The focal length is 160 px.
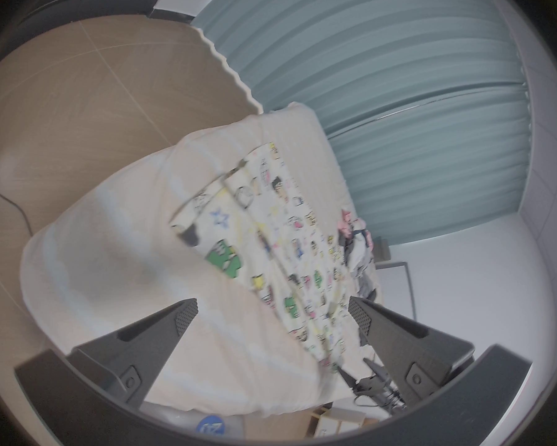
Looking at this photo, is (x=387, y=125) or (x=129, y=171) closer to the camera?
(x=129, y=171)

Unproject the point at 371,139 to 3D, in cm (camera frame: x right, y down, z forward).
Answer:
(80.9, -71.8, 118.8)

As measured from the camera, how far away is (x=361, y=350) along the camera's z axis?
74.3 cm

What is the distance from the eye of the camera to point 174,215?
0.155 m

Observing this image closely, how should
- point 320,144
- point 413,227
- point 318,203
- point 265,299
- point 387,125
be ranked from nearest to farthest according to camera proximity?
1. point 265,299
2. point 318,203
3. point 320,144
4. point 387,125
5. point 413,227

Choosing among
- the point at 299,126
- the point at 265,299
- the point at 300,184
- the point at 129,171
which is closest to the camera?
the point at 129,171

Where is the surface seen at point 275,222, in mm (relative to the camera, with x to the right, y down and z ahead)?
(-5, -2, 305)

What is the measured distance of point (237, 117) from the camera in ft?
3.273

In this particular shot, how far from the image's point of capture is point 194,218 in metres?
0.164

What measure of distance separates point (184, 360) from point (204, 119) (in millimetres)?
998

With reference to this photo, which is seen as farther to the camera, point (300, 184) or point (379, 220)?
point (379, 220)

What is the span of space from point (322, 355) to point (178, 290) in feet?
1.239

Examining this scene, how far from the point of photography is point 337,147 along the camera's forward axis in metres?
1.334

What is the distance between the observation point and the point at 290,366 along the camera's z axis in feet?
0.786

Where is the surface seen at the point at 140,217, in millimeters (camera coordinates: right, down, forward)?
(-134, -5, 126)

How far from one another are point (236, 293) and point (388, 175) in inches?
67.41

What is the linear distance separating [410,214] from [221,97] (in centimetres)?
214.4

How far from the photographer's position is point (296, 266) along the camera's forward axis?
0.332m

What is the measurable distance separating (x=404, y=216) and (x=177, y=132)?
2.186 metres

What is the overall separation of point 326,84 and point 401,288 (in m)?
2.165

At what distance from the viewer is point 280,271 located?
0.260 m

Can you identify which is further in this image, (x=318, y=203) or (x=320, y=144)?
(x=320, y=144)

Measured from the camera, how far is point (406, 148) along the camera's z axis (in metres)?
1.123
